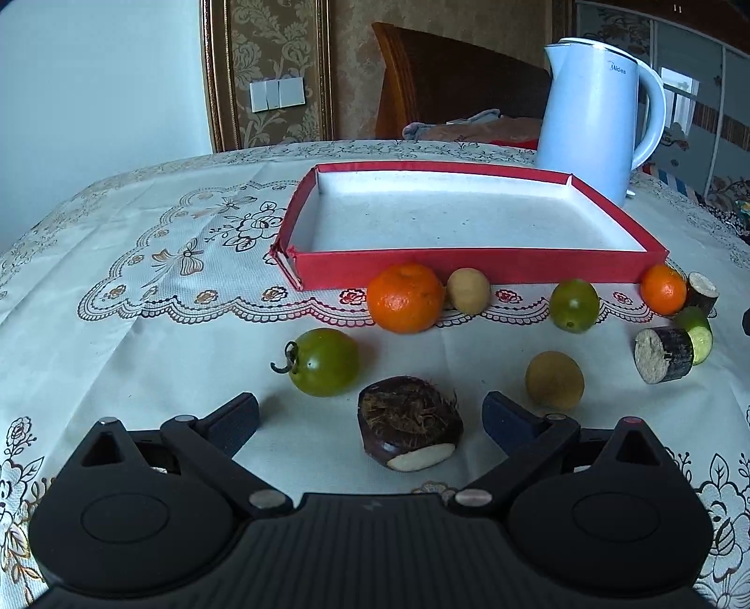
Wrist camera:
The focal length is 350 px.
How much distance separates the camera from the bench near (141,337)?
196 mm.
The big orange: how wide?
44 mm.
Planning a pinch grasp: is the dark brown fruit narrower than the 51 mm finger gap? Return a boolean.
True
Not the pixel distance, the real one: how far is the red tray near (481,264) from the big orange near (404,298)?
70 mm.
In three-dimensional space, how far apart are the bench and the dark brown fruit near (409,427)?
182 mm.
